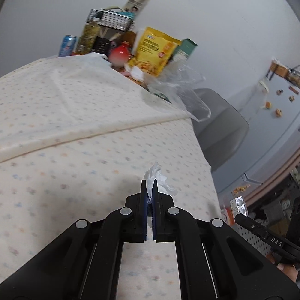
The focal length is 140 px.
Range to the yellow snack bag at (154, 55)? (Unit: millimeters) The camera sees the yellow snack bag at (154, 55) at a depth of 615mm.
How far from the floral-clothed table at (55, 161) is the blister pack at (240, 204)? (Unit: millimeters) The distance separating the blister pack at (240, 204) and the floral-clothed table at (55, 161) is roughly 311mm.
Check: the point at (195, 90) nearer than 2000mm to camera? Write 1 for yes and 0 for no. 1
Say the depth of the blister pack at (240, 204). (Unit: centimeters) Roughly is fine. The blister pack at (240, 204) is at a depth of 20cm.
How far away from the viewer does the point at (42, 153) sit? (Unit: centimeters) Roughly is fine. From the viewpoint of this photo, the point at (42, 153) is 17cm away.
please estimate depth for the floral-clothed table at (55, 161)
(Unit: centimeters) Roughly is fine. The floral-clothed table at (55, 161) sits 18cm from the camera.
